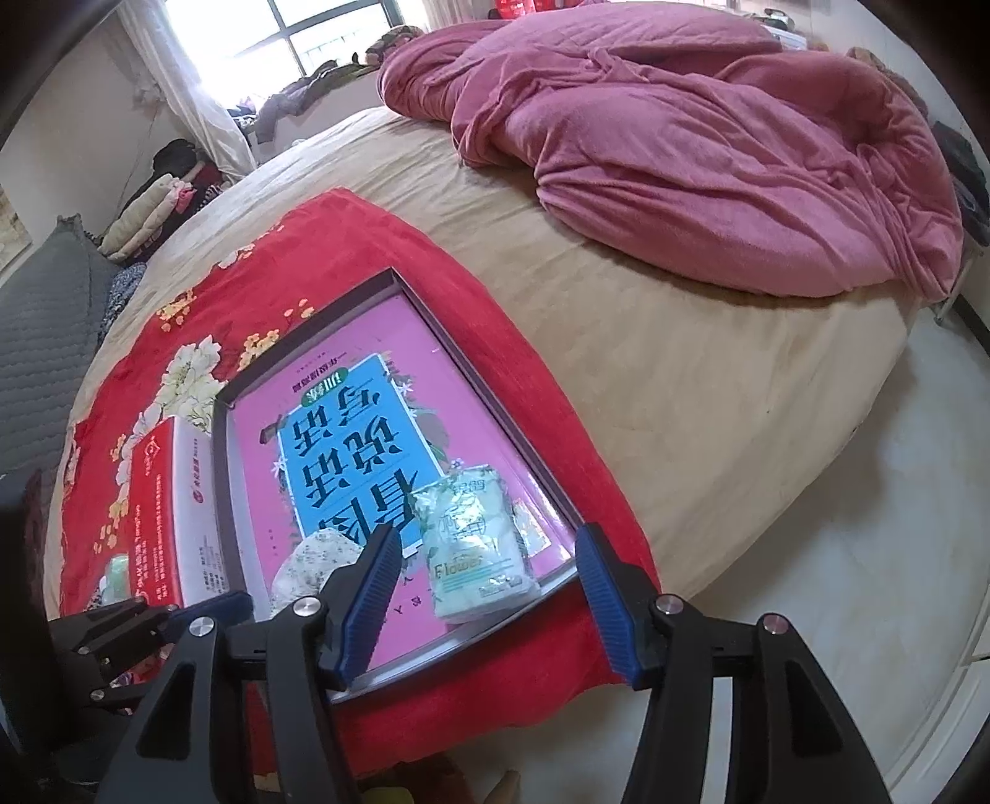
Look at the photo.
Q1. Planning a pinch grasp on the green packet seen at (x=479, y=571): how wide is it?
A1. From the image, the width of the green packet seen at (x=479, y=571) is estimated at 4.9 centimetres.

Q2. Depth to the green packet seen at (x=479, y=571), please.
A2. The green packet seen at (x=479, y=571) appears at a camera distance of 17.8 centimetres.

